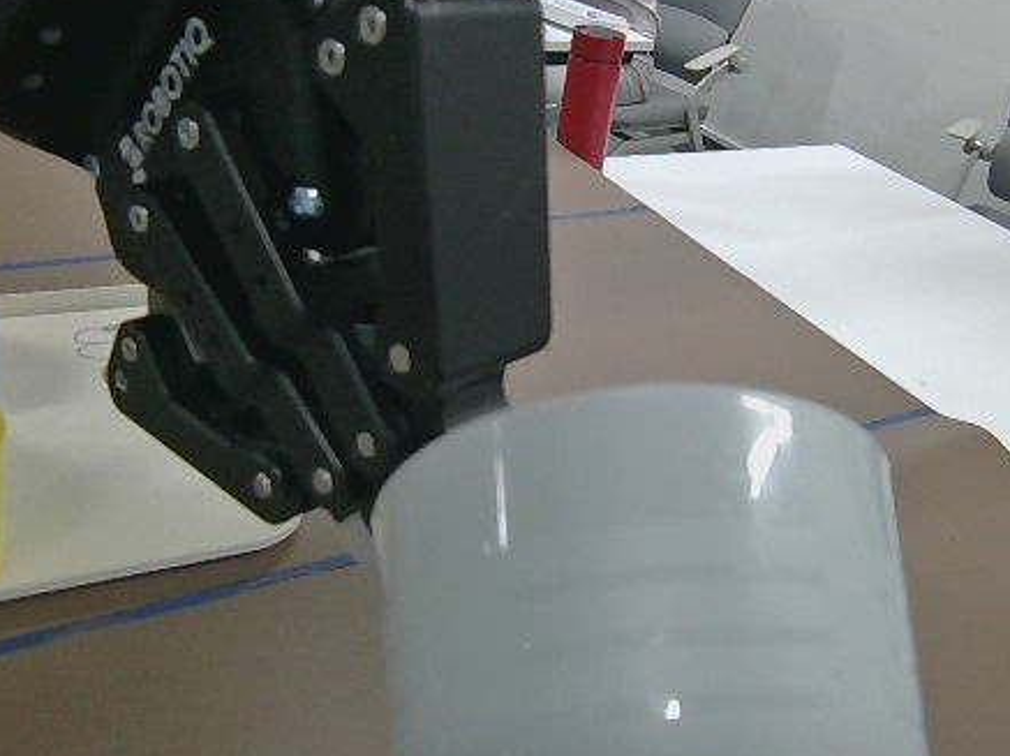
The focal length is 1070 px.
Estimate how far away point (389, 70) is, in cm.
16.4
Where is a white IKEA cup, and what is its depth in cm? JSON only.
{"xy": [650, 655], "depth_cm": 10.8}
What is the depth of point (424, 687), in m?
0.120
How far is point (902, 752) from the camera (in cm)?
11.7
